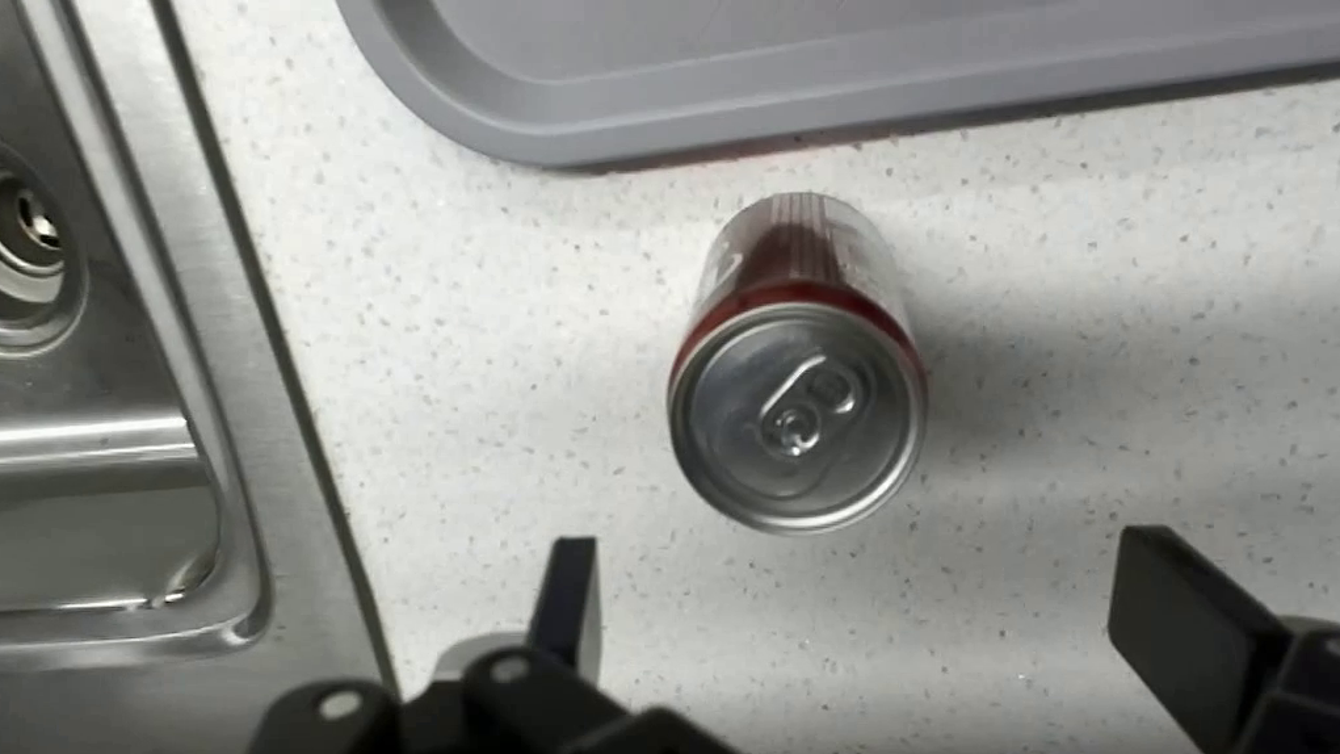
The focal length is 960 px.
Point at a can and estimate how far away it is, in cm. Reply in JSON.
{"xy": [799, 369], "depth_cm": 19.7}
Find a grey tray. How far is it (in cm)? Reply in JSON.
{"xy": [566, 83], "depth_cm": 27.2}
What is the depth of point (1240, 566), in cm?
32.1
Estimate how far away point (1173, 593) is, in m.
0.14
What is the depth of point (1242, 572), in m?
0.32
